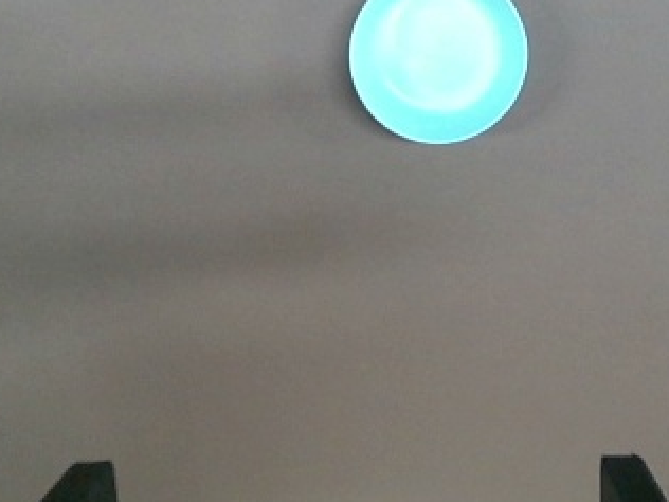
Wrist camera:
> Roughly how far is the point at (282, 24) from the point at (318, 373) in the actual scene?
Around 10.8 inches.
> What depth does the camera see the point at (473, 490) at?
Around 27.2 inches.
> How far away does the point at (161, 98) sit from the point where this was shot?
Around 23.9 inches.
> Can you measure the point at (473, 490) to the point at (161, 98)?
Around 15.8 inches.
